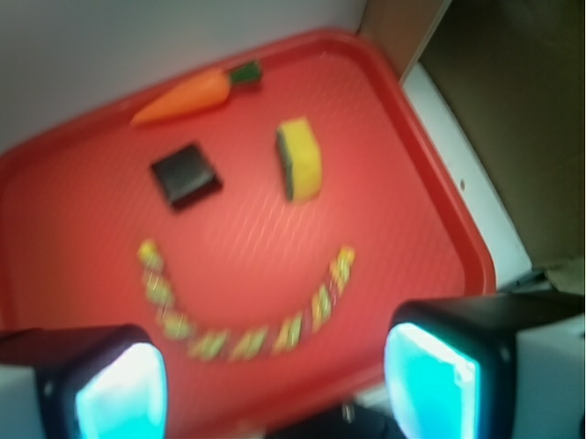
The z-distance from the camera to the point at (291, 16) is 26.3cm.
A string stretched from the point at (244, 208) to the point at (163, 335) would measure 12.4cm.
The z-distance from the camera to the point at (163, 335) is 24.2cm.
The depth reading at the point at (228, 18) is 24.7cm.
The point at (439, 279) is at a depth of 25.0cm.
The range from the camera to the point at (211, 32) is 25.3cm.
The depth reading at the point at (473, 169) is 27.4cm.
